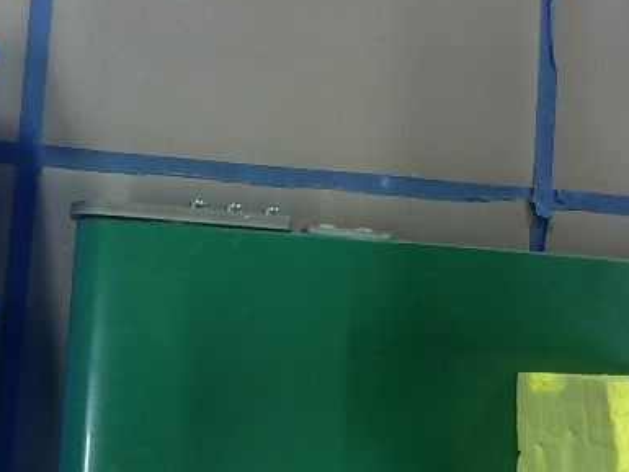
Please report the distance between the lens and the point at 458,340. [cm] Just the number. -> 28.7
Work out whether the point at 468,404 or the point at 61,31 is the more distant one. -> point at 61,31
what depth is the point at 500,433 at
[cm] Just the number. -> 28.5
